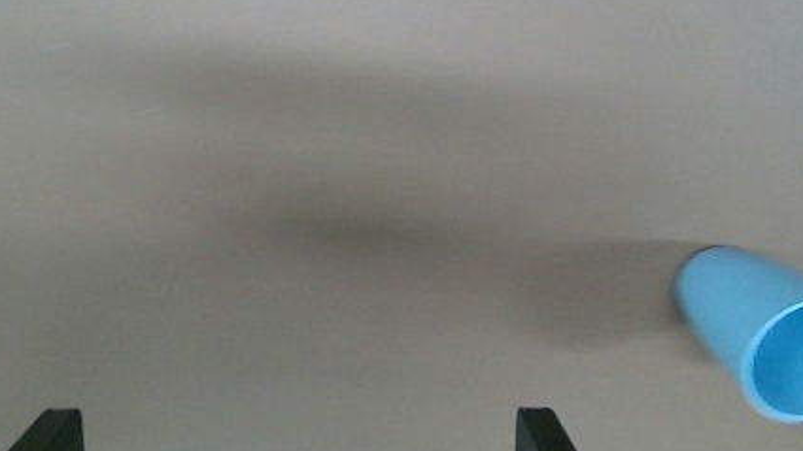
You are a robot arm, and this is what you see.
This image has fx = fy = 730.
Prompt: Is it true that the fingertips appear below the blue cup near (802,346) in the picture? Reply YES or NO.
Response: YES

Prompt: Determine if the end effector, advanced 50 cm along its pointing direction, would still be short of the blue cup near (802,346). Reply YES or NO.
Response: NO

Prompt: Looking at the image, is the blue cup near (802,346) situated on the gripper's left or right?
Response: Right

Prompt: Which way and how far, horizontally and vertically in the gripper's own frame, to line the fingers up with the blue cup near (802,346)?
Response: 27.2 cm to the right, then 7.5 cm down

